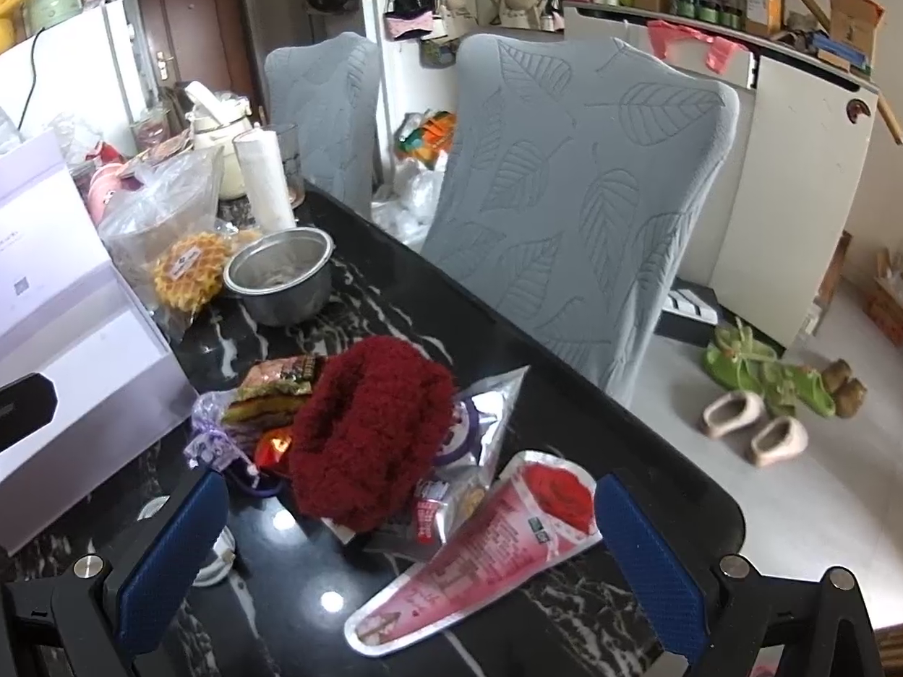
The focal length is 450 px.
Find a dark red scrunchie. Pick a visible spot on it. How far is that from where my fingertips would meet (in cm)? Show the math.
Where the fingertips would meet: pixel (415, 461), depth ~ 12.9 cm
Dark red scrunchie: pixel (374, 420), depth ~ 19.7 cm
Ahead = object depth - fingertip depth = 19.7 - 12.9 = 6.8 cm
Right of the fingertips ~ -1.8 cm
Down from the fingertips ~ 0.0 cm
Distance = sqrt(ahead**2 + right**2 + down**2) = sqrt(6.8**2 + (-1.8)**2 + 0.0**2) = 7.0 cm
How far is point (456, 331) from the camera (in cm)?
35.7
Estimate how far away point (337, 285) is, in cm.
41.9
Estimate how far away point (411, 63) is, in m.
1.850
